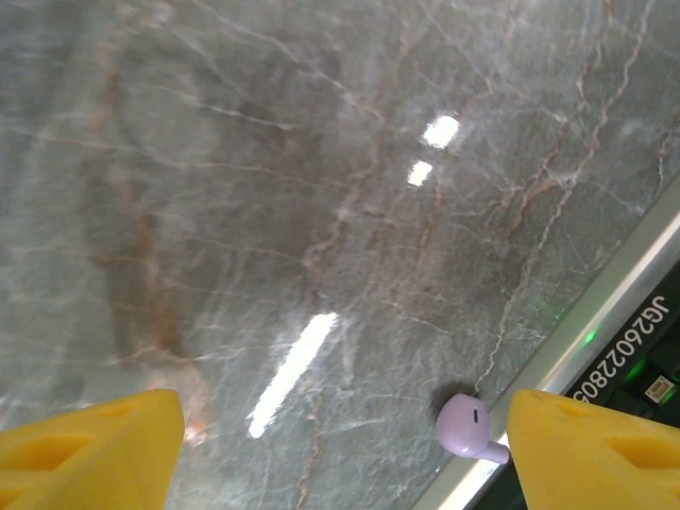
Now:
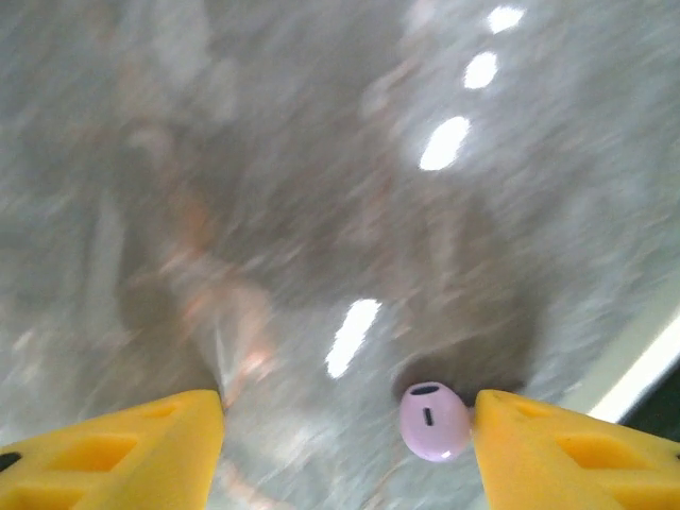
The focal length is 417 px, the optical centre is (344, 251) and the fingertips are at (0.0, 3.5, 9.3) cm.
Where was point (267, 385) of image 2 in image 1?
[199, 452]
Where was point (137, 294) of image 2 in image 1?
[101, 376]
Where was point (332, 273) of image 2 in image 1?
[269, 367]
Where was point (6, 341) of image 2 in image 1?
out of view
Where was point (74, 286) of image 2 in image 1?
[51, 365]
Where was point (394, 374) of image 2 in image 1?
[307, 447]
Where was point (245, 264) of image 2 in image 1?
[199, 358]
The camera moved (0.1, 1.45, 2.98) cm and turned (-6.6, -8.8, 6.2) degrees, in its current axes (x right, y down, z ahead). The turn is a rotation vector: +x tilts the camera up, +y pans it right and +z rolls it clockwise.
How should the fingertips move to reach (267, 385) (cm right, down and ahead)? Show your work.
Same point in image 1: (199, 452)
Lens distortion: small
Without the rotation = (199, 452) rotated by (6.6, 8.8, -6.2) degrees = (291, 400)
Shift in x = 291 - 267 = 24 px
Pixels from centre = 291 - 344 = -53 px
Depth = (focal length × move right - pixels from centre × move ahead) / shift = (417 × 0.1 - (-53) × 2.98) / 24 = (41.7 - (-157.94)) / 24 = 199.64 / 24 = 8.3 cm
Right of the camera = (x - centre x) × depth / focal length = (267 - 344) × 8.3 / 417 = -1.5 cm
Down from the camera = (y - centre y) × depth / focal length = (385 - 251) × 8.3 / 417 = 2.7 cm
From the fingertips = (right, down, depth) - fingertips = (-1.5, 2.7, 8.3) - (0.0, 3.5, 9.3) = (-1.5, -0.8, -1.0) cm
Between the fingers? maybe
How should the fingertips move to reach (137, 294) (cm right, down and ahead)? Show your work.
Same point in image 1: (101, 376)
Lens distortion: small
Without the rotation = (101, 376) rotated by (6.6, 8.8, -6.2) degrees = (196, 338)
Shift in x = 196 - 137 = 59 px
Pixels from centre = 196 - 344 = -148 px
Depth = (focal length × move right - pixels from centre × move ahead) / shift = (417 × 0.1 - (-148) × 2.98) / 59 = (41.7 - (-441.04)) / 59 = 482.74 / 59 = 8.2 cm
Right of the camera = (x - centre x) × depth / focal length = (137 - 344) × 8.2 / 417 = -4.1 cm
Down from the camera = (y - centre y) × depth / focal length = (294 - 251) × 8.2 / 417 = 0.8 cm
From the fingertips = (right, down, depth) - fingertips = (-4.1, 0.8, 8.2) - (0.0, 3.5, 9.3) = (-4.1, -2.7, -1.1) cm
Between the fingers? no
